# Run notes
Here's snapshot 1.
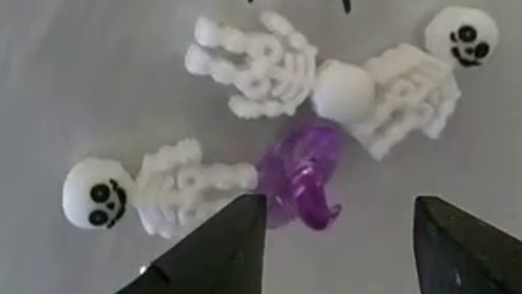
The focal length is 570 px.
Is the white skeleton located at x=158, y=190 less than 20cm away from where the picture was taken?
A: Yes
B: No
A: Yes
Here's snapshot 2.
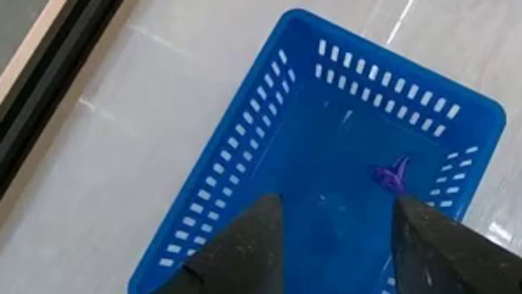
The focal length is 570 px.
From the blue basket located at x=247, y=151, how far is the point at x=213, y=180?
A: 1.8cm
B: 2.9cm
B: 2.9cm
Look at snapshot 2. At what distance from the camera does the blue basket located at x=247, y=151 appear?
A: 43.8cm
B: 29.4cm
B: 29.4cm
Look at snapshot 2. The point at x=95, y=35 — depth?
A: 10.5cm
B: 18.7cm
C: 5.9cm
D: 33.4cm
D: 33.4cm
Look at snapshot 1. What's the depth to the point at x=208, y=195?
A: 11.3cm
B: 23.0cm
A: 11.3cm
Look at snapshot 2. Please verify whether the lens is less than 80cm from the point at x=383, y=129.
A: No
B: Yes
B: Yes
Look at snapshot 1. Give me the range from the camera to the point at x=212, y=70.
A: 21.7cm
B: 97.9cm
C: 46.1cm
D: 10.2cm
D: 10.2cm
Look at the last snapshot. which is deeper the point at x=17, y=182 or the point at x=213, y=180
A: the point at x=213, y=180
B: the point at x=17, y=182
B: the point at x=17, y=182
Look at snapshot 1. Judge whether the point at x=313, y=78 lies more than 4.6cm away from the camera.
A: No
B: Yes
B: Yes
